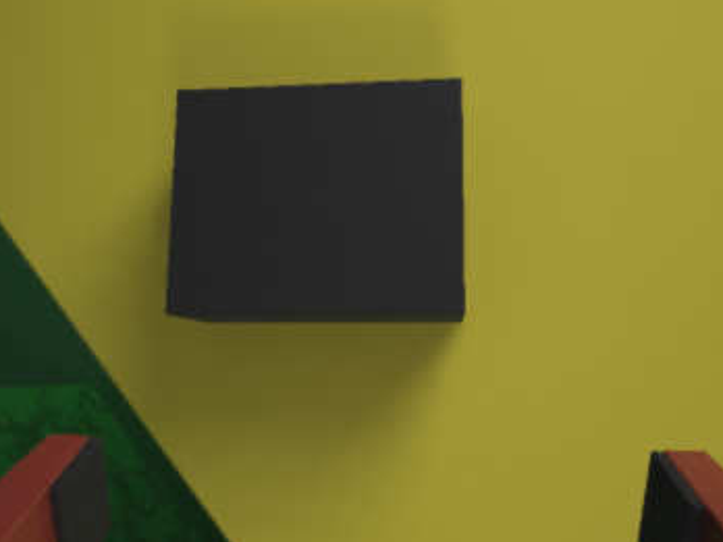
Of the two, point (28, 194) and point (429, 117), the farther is point (28, 194).
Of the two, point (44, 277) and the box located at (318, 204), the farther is point (44, 277).
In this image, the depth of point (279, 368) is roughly 36.3 cm.
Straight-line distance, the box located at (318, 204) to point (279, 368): 10.2 cm.
